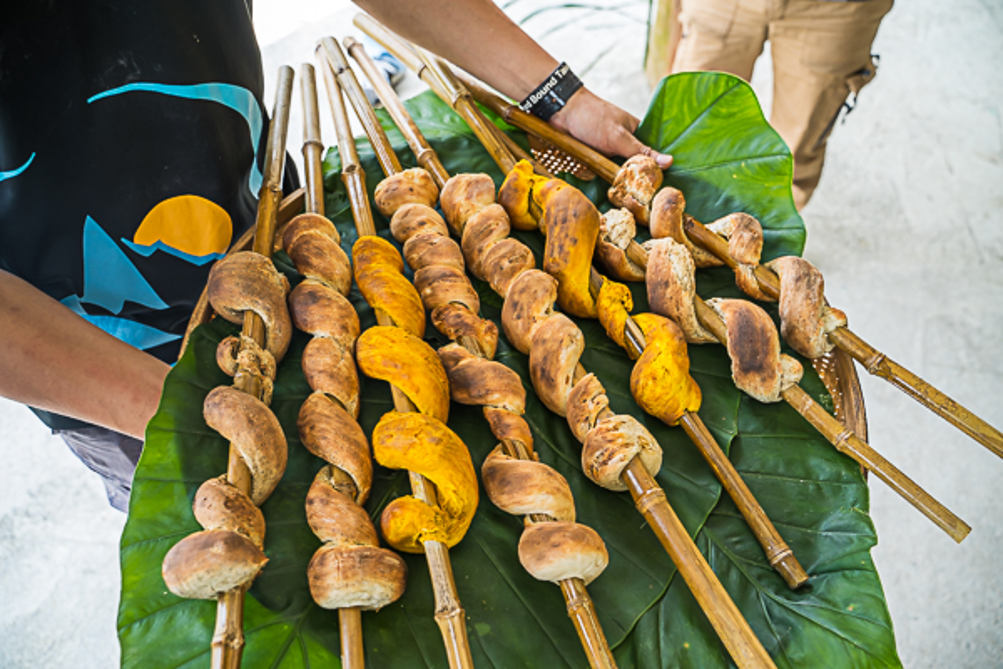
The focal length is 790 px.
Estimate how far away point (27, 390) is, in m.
0.592
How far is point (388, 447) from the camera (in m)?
0.549
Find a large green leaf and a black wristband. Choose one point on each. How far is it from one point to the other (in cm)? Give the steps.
Large green leaf: pixel (487, 556), depth ≈ 57.2 cm
Black wristband: pixel (552, 92), depth ≈ 89.8 cm
Offset in the image plane ≈ 44.1 cm
Depth offset = 89.8 - 57.2 = 32.6 cm
Straight-line distance = √(offset in the image plane² + depth offset²) = √(44.1² + 32.6²) = 54.8 cm
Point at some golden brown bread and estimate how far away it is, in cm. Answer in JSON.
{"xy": [340, 432], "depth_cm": 57.4}
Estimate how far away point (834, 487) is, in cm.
65.3
